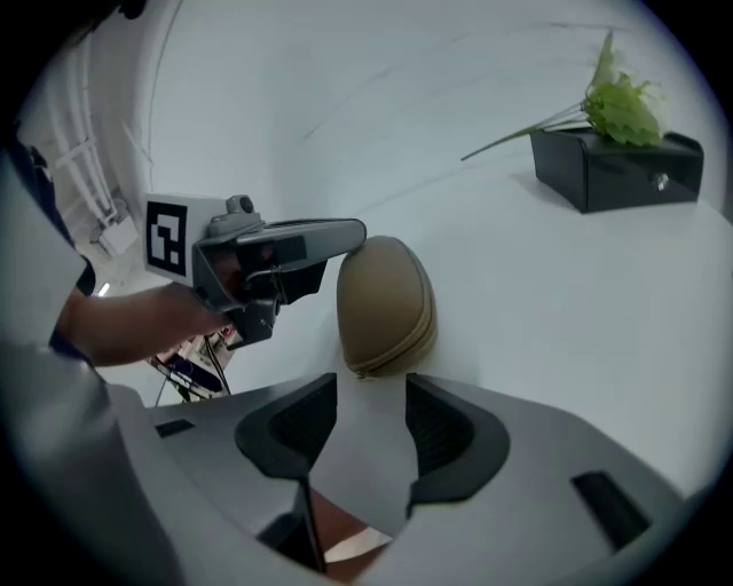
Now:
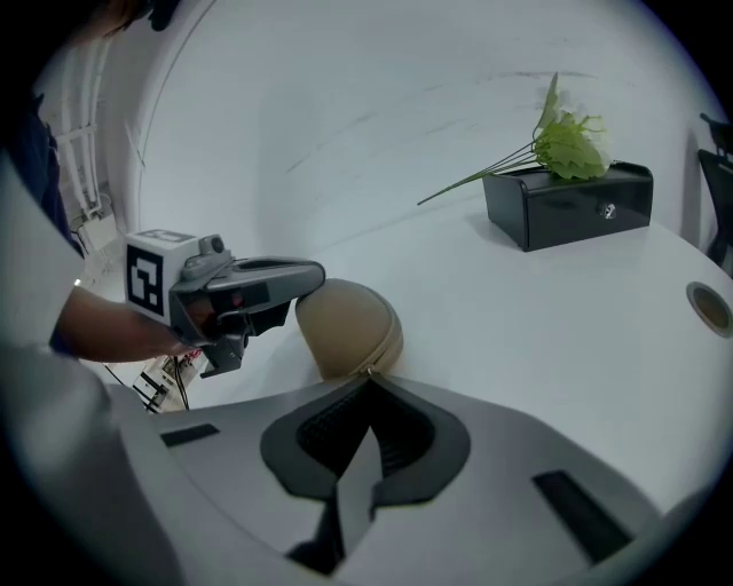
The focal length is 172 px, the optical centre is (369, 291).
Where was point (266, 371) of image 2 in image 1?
[310, 344]
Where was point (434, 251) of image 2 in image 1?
[484, 211]
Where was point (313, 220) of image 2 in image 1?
[339, 187]
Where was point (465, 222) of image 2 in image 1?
[513, 181]
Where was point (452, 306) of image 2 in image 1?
[518, 269]
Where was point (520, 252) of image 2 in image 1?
[577, 214]
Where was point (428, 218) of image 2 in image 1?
[467, 177]
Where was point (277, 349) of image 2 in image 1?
[320, 321]
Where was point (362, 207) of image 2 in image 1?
[392, 169]
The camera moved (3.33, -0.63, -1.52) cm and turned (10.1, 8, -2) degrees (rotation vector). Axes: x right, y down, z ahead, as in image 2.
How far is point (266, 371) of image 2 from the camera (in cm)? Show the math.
Same point in image 1: (310, 344)
Lens distortion: too large to triangulate
Depth by eye ≈ 22.2 cm
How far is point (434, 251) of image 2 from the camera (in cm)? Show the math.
Same point in image 1: (484, 211)
Lens distortion: too large to triangulate
Depth by eye ≈ 26.4 cm
